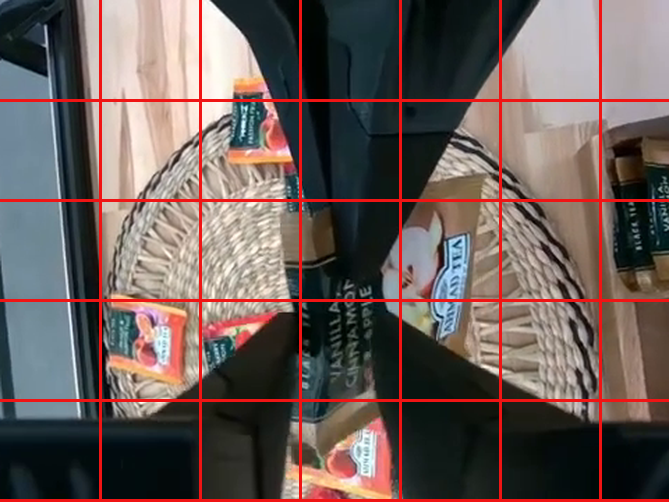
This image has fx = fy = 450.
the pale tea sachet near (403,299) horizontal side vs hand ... Right
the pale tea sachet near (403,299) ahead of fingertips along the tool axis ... 14 mm
